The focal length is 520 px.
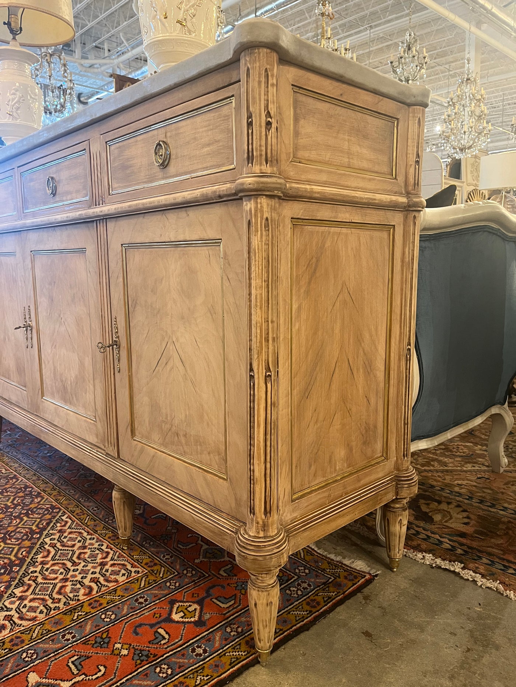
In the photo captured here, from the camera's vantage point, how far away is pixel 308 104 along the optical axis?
955 mm

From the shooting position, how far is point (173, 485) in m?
1.20

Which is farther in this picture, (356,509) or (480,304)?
(480,304)

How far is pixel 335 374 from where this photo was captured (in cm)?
110

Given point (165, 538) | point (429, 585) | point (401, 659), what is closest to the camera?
point (401, 659)

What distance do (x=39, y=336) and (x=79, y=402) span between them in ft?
1.06

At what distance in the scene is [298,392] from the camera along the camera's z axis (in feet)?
3.35

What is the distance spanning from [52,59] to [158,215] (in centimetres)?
463

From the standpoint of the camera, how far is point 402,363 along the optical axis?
1249 millimetres

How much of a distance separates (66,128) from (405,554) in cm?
147

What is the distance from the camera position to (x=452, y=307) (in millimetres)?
1567

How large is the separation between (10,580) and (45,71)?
28.7 feet

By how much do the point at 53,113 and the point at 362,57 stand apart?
7043 mm

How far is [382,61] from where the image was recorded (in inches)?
380

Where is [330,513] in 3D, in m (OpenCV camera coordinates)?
(0.16, 0.37, 1.11)

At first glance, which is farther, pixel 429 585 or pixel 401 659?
pixel 429 585

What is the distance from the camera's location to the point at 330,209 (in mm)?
1017

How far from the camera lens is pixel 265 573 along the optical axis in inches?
38.6

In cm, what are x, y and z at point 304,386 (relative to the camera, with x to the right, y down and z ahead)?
(9, 9, 103)

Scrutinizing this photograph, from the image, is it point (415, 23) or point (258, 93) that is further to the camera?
point (415, 23)

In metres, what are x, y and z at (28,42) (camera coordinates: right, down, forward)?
(-0.91, -1.20, 2.06)

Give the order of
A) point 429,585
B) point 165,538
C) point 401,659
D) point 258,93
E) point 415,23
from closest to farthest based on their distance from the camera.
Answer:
1. point 258,93
2. point 401,659
3. point 429,585
4. point 165,538
5. point 415,23

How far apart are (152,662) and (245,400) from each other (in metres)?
0.56
